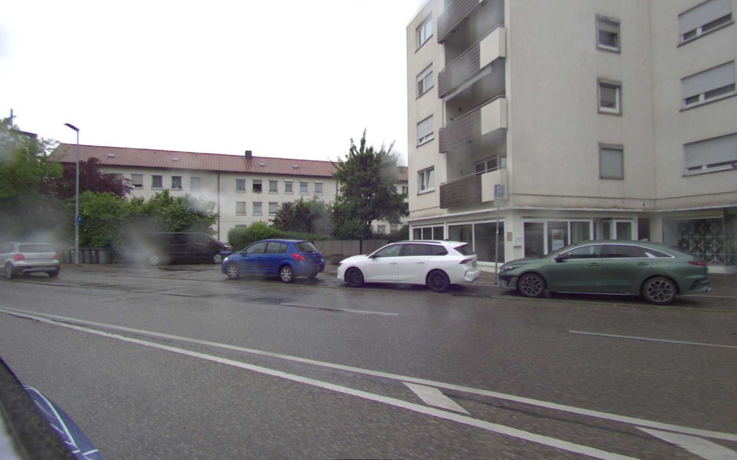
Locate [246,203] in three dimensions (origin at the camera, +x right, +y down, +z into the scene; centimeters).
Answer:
(-1372, -285, 4507)

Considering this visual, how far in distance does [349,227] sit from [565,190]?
52.5 ft

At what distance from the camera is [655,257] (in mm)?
8645

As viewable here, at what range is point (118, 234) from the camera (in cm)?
2479

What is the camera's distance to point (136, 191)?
40.9 meters

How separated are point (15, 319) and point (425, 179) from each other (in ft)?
59.8

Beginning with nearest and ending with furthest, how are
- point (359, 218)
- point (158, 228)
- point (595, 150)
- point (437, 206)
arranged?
point (595, 150), point (437, 206), point (158, 228), point (359, 218)

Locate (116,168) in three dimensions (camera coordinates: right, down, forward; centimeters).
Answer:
(-2596, -616, 4030)

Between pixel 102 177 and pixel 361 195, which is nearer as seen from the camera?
pixel 361 195

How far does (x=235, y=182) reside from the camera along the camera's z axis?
44.8m

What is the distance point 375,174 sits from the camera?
29716 millimetres

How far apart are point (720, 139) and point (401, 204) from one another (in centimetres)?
1942

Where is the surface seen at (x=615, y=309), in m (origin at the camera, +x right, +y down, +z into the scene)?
(5.38, 1.67, 8.14)

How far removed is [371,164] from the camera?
98.7ft

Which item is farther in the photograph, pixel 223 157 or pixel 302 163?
pixel 302 163

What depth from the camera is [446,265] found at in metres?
10.8

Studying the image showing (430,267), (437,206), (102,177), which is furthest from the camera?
(102,177)

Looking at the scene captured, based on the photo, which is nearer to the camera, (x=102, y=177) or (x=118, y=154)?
(x=102, y=177)

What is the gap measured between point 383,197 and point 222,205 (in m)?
21.8

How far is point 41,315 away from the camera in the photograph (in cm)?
748

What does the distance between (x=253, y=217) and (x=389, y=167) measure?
21751 mm

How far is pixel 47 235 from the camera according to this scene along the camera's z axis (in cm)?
2511

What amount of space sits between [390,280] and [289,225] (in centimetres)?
1807
